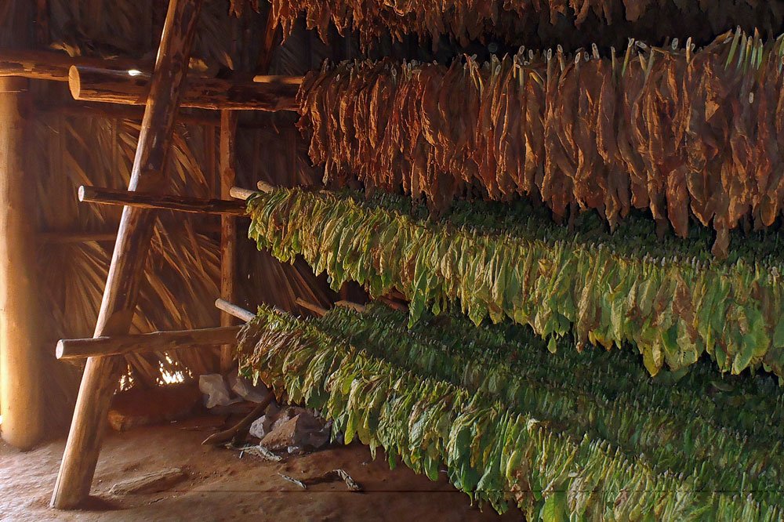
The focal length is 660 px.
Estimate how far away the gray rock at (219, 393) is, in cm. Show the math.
Opposite edges: (199, 376), (240, 400)
Real size ≈ 37.9 cm
Apparent size = √((240 − 199)² + (400 − 376)²) = 48 px
Depth = focal length × real size ÷ apparent size = 660 × 37.9 ÷ 48 = 521.1 cm
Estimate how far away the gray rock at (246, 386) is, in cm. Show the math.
Opposite edges: (227, 378), (269, 394)
Real size ≈ 36.1 cm
Apparent size = √((269 − 227)² + (394 − 378)²) = 45 px
Depth = focal length × real size ÷ apparent size = 660 × 36.1 ÷ 45 = 529.5 cm
